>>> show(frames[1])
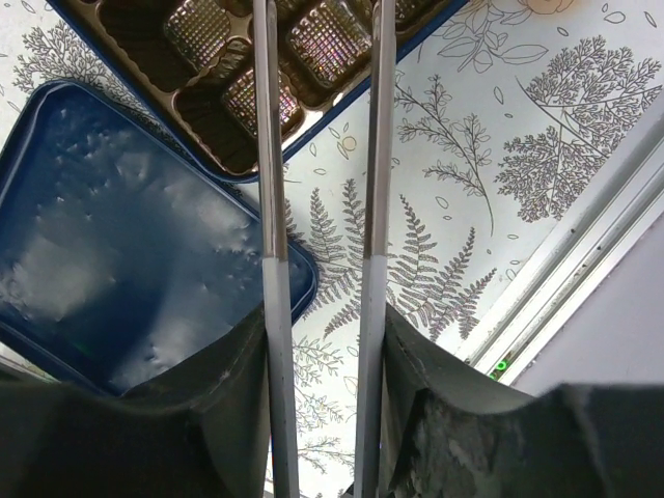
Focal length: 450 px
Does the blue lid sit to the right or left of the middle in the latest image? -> left
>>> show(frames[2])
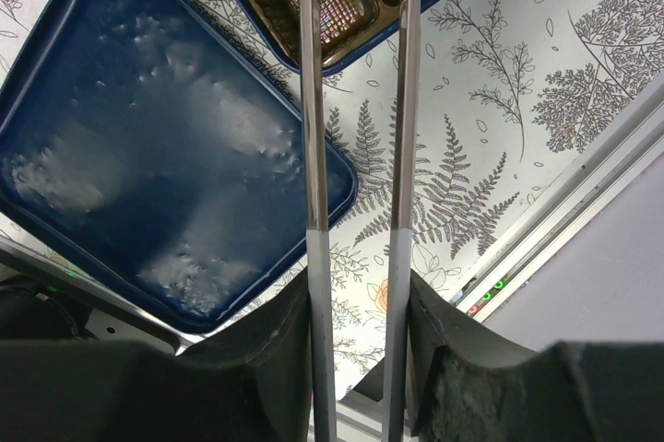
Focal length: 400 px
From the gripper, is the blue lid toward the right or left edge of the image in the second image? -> left
